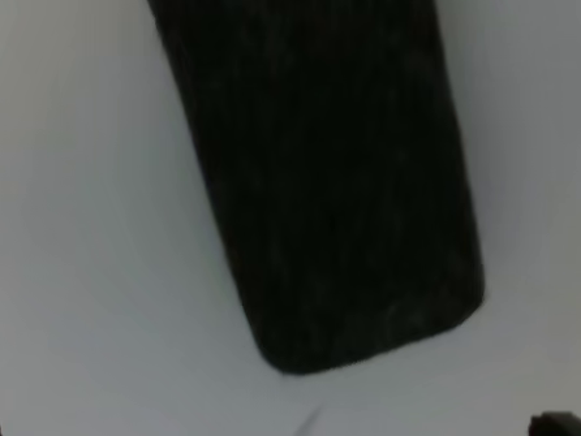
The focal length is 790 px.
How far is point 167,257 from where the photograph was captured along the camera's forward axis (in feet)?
0.604

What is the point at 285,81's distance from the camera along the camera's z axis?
158 mm

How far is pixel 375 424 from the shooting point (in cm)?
20.4

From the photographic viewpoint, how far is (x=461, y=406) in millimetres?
205

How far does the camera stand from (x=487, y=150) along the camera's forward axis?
0.612 ft

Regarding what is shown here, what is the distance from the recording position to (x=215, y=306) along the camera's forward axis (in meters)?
0.189

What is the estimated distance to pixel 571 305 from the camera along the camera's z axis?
201mm

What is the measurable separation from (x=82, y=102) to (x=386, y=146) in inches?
2.61

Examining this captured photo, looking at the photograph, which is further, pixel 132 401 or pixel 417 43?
pixel 132 401

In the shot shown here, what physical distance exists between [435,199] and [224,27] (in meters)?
0.056

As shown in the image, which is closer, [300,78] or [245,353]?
[300,78]

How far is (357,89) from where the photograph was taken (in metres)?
0.160

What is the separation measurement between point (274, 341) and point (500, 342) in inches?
2.45

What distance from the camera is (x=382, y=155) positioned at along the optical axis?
16.4 centimetres

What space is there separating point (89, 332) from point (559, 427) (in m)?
0.114

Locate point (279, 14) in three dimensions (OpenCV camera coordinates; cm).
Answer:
(-0.2, -3.9, 15.4)

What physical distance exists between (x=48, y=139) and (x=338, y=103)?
0.212ft

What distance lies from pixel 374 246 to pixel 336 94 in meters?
0.033

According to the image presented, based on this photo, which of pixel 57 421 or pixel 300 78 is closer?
pixel 300 78

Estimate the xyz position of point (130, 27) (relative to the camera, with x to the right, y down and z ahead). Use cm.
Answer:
(-3.4, -4.0, 16.9)

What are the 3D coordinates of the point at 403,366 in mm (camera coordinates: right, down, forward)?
(28, 37, 200)
